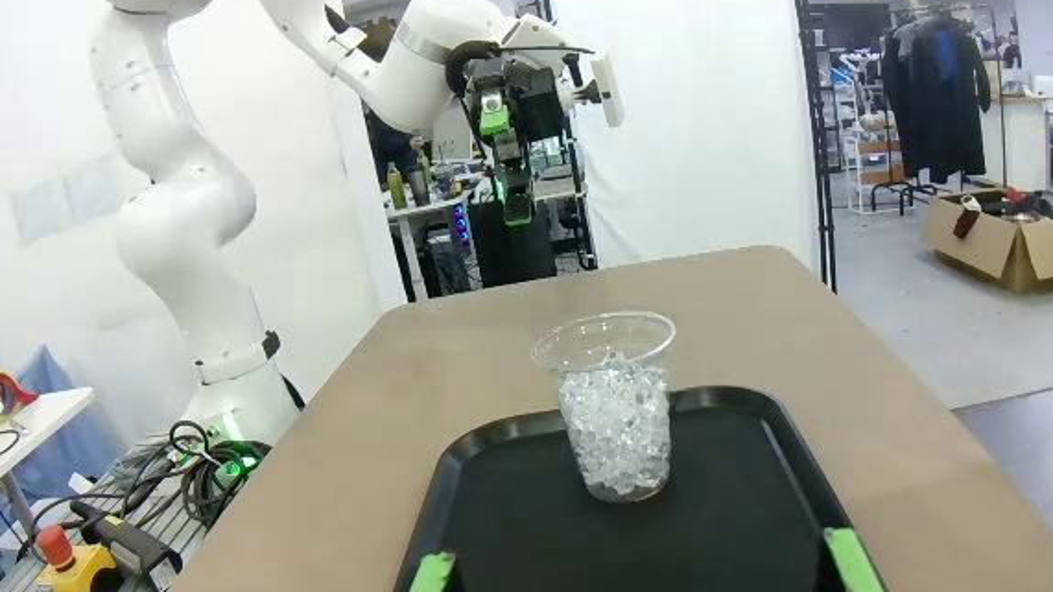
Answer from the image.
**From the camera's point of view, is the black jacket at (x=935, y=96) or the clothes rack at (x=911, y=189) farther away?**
The clothes rack

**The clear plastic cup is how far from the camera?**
0.394m

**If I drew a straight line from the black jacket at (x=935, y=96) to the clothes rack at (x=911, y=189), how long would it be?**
0.895m

